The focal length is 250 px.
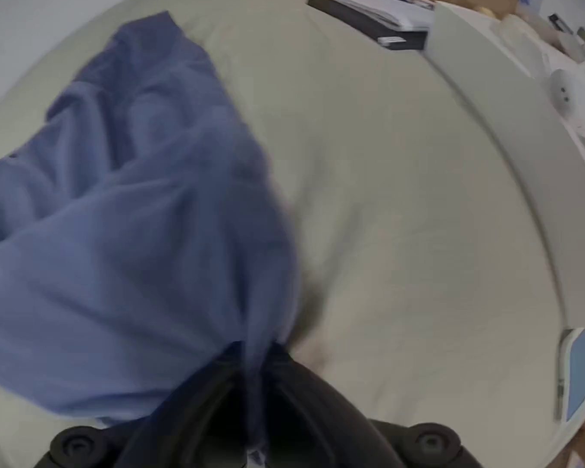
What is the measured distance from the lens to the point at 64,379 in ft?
0.30

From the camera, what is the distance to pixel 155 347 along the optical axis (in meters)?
0.11

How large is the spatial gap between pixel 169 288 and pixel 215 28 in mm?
285

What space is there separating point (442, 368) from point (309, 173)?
0.428 feet

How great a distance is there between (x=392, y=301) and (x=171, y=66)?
0.813 ft

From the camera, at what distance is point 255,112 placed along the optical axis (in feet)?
0.51

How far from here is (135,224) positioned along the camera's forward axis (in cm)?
12.3

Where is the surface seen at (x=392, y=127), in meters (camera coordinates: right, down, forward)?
(0.070, -0.072, 0.151)

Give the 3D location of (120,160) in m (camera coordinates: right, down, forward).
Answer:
(-0.121, -0.055, 0.142)

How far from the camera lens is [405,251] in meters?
0.12

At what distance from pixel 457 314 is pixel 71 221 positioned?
245mm

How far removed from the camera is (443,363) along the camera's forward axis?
0.10 m

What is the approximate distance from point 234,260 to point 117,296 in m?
0.07

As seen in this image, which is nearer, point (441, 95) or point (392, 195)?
point (392, 195)

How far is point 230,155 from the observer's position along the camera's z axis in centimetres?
14.0

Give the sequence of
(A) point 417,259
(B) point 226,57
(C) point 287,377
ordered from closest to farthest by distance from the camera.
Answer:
(C) point 287,377 < (A) point 417,259 < (B) point 226,57

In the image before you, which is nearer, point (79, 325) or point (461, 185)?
point (79, 325)

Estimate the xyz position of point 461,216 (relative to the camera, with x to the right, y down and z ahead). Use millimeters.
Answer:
(105, -12, 131)

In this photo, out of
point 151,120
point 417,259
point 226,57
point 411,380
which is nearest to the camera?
point 411,380

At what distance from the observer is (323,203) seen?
132 mm

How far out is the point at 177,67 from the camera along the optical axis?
6.58 inches

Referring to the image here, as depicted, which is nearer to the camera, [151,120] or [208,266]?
[208,266]

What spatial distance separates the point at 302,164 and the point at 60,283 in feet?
0.58
